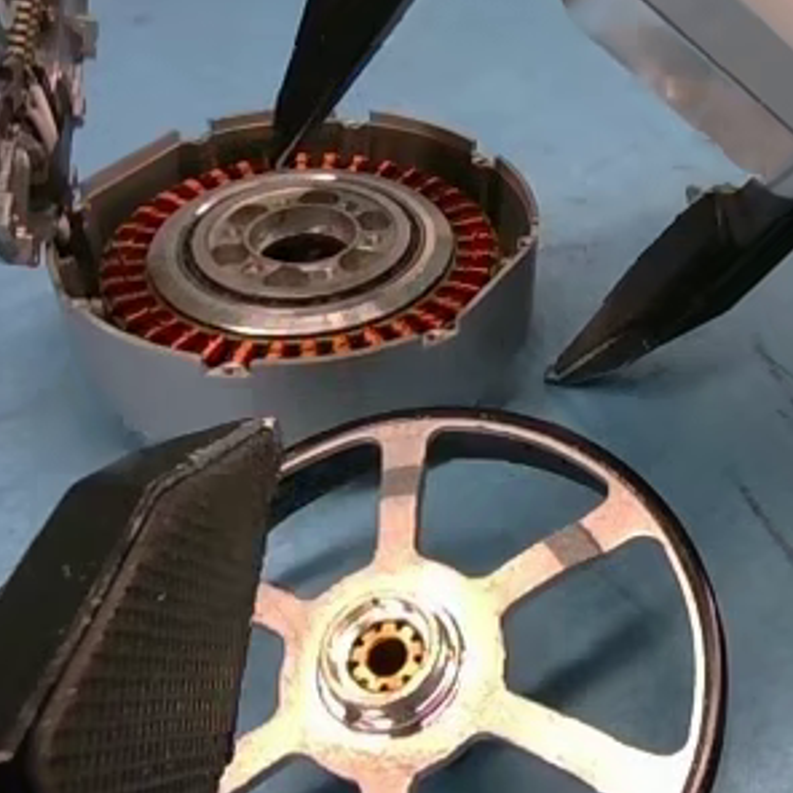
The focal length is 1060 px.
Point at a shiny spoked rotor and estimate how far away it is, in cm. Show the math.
Position in the image: (395, 655)
Edge pixels: (283, 671), (716, 758)
Size in the image = sqrt((716 - 283)^2 + (758 - 671)^2) = 442 px
Actual size: about 5.7 cm
Depth = focal length * actual size / size in the image = 1060 * 5.7 / 442 = 13.7 cm
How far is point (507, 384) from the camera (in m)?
0.218
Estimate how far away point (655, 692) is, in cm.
15.8
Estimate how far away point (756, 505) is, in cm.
19.3
